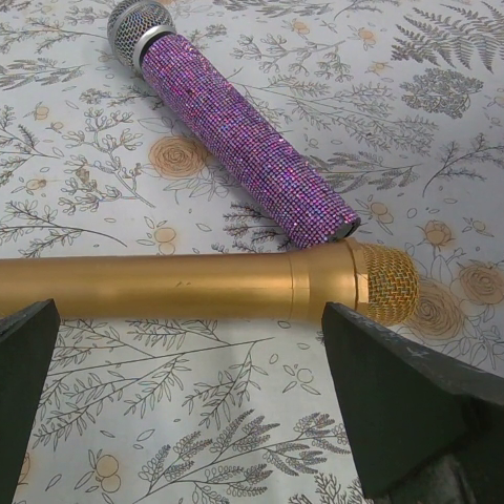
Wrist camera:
- If a pan meant to centre the gold microphone @ <360, 275> went the right way but far too far, which edge of the view would the gold microphone @ <360, 275> drift toward, right or left?
- left
- Seen from the camera, to align the gripper with the gold microphone @ <360, 275>, should I move the gripper right or left?
- right
